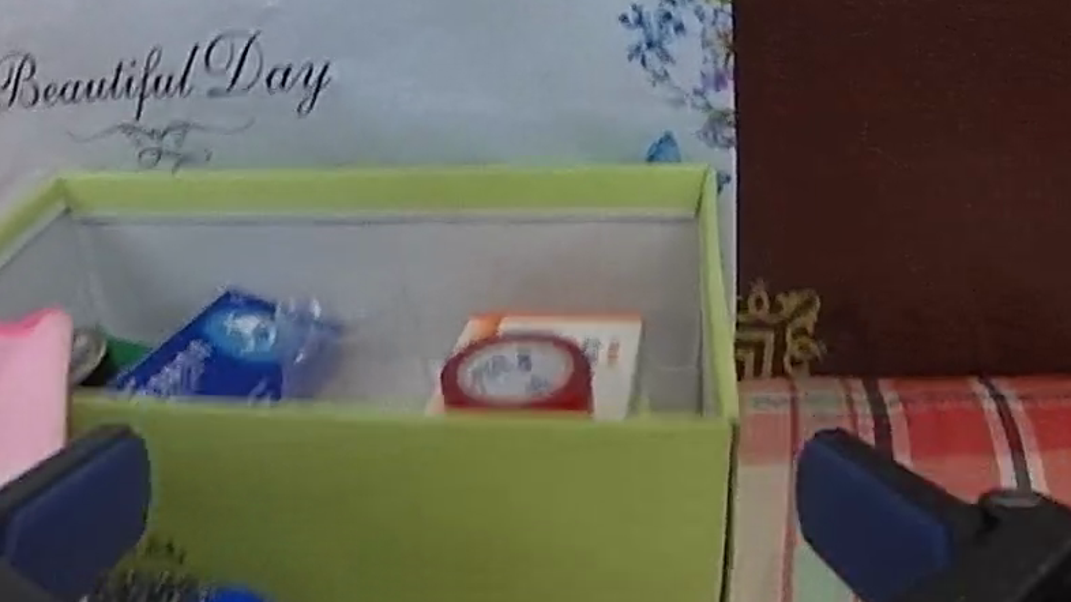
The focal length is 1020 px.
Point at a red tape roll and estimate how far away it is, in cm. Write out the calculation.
Pixel: (522, 372)
Edges: (442, 370), (592, 373)
Apparent size = √((592 - 442)² + (373 - 370)²) = 150 px
Actual size ≈ 4.7 cm
Distance = focal length × actual size / apparent size = 1020 × 4.7 / 150 = 32.0 cm
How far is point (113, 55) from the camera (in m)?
0.41
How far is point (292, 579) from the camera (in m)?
0.27
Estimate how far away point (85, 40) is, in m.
0.41
